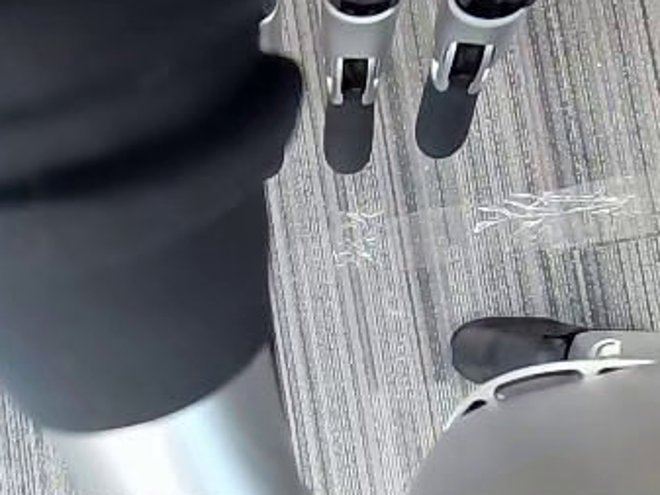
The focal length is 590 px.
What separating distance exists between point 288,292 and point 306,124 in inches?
6.95

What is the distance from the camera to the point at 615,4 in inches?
23.05

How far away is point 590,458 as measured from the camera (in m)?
0.15

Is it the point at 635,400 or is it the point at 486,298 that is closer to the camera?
the point at 635,400

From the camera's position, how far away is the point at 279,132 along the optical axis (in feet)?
0.19

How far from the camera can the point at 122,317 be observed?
4.8 centimetres

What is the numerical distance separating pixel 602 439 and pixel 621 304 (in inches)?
17.34

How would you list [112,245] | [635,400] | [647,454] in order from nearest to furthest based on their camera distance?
1. [112,245]
2. [647,454]
3. [635,400]

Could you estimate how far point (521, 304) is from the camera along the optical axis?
22.64 inches

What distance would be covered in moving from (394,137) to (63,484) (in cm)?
54.3

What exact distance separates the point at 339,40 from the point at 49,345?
133mm

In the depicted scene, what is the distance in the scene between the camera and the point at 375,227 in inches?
24.00

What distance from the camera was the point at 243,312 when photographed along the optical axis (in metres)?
0.06

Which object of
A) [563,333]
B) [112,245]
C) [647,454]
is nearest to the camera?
[112,245]

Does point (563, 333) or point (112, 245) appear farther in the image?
point (563, 333)

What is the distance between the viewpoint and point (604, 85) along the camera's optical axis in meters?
0.58

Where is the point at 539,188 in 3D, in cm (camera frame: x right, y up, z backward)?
(19.2, 5.4, -58.2)

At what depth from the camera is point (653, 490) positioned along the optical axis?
0.14m

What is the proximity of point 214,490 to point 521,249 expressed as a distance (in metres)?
0.55

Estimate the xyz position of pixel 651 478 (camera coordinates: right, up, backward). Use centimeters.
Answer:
(7.3, -5.3, -14.1)

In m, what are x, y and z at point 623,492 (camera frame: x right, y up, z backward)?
(0.067, -0.056, -0.140)

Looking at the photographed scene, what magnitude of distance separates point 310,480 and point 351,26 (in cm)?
53.5

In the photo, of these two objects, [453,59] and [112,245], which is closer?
[112,245]
